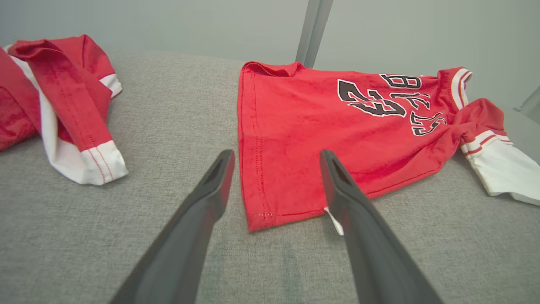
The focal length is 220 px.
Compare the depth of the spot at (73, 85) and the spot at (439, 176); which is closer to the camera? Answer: The spot at (73, 85).
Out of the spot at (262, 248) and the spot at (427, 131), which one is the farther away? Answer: The spot at (427, 131).
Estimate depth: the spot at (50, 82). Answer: 16.4cm.
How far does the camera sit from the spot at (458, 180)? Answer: 22.1cm.
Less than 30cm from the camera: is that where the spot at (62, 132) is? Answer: Yes.
